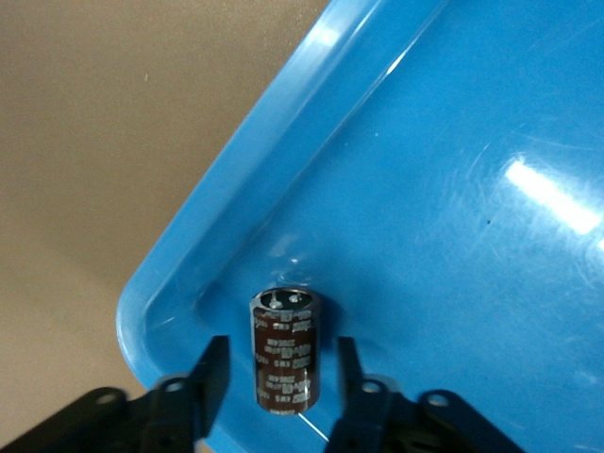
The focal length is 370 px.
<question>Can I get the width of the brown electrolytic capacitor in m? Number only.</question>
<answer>0.026</answer>
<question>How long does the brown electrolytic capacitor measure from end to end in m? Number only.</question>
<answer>0.052</answer>
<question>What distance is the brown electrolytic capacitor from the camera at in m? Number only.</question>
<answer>0.143</answer>
